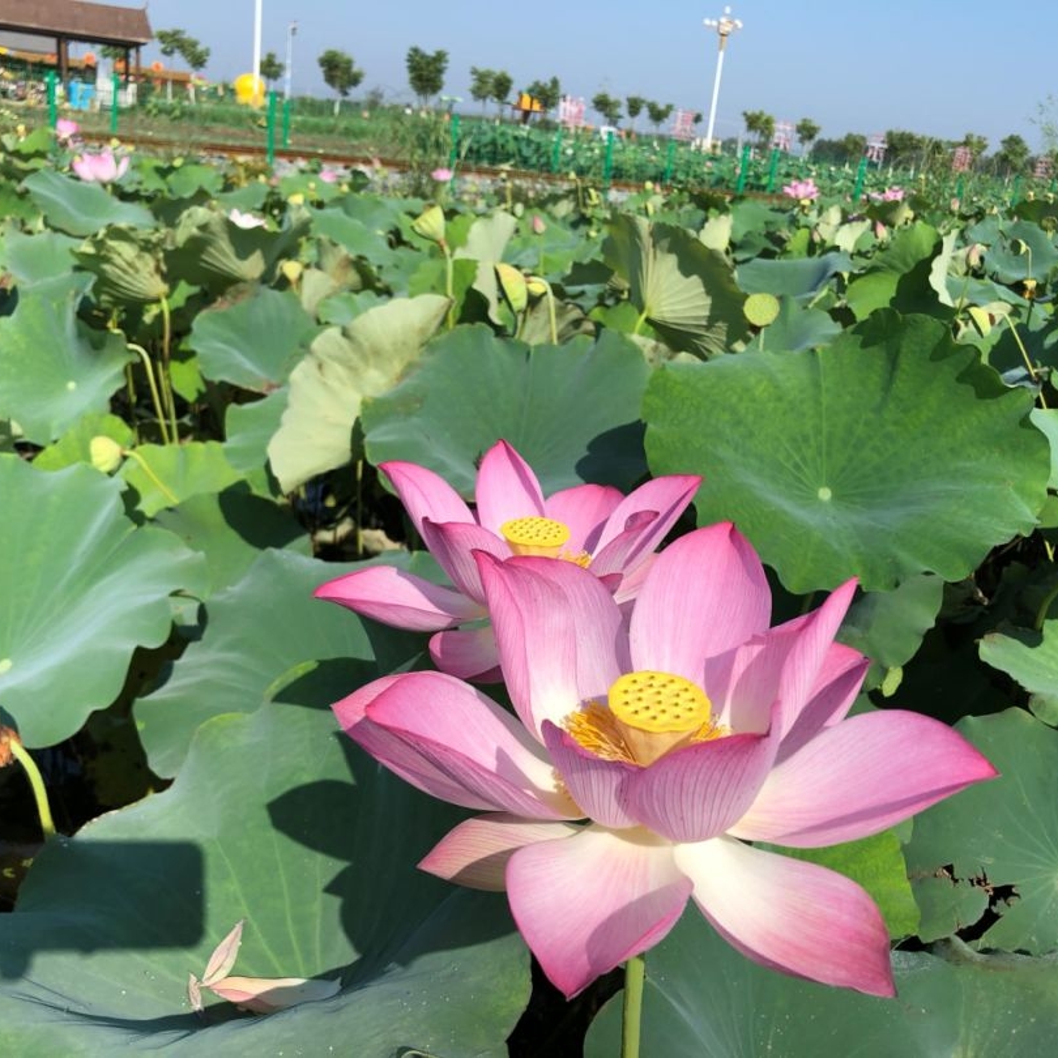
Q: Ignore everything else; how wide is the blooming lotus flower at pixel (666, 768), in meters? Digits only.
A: 0.22
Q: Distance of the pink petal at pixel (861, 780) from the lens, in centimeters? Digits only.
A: 47
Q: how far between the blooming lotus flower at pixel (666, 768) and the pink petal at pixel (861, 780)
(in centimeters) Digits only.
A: 7
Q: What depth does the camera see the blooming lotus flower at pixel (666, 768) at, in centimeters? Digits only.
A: 45
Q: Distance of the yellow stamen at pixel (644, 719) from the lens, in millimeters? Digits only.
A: 487
